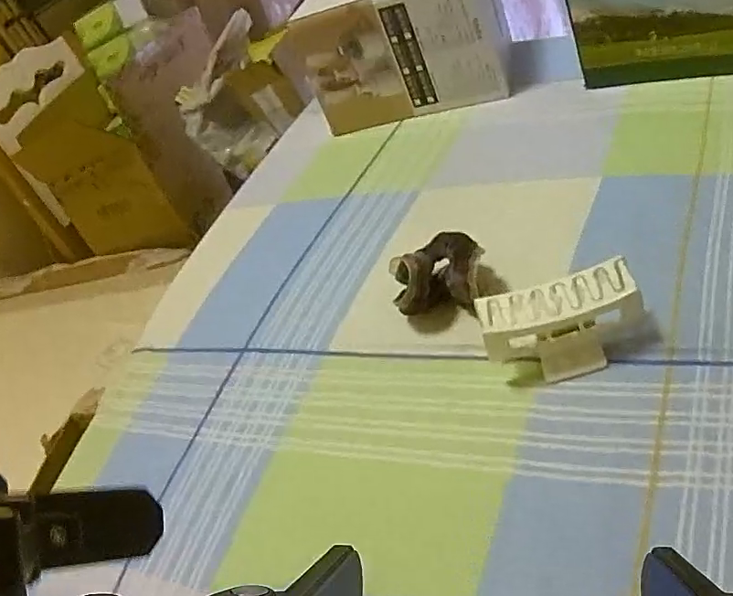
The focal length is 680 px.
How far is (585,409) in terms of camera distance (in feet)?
1.108

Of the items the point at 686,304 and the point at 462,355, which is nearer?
the point at 686,304

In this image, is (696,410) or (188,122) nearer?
(696,410)

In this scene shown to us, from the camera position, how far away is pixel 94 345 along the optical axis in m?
1.179

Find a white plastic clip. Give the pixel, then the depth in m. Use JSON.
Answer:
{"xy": [560, 317], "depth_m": 0.338}

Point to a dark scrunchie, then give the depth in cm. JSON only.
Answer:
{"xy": [439, 282], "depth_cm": 41.5}

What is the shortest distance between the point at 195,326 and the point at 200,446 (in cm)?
13.1

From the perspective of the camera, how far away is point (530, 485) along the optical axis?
316mm

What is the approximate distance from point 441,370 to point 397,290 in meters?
0.089

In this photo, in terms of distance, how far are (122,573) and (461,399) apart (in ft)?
0.766

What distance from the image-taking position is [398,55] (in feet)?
2.013

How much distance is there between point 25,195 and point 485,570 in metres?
1.395

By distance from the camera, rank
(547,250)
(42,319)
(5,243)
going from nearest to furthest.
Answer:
(547,250), (42,319), (5,243)

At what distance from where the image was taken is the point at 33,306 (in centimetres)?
143.2

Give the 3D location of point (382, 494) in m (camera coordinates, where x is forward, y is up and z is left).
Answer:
(0.349, -0.102, -0.007)

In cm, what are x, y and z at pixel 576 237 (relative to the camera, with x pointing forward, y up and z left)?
(44.1, 4.2, -13.8)

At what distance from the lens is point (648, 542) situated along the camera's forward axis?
10.58 inches

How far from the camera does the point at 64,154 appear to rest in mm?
1245

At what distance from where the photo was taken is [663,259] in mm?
395
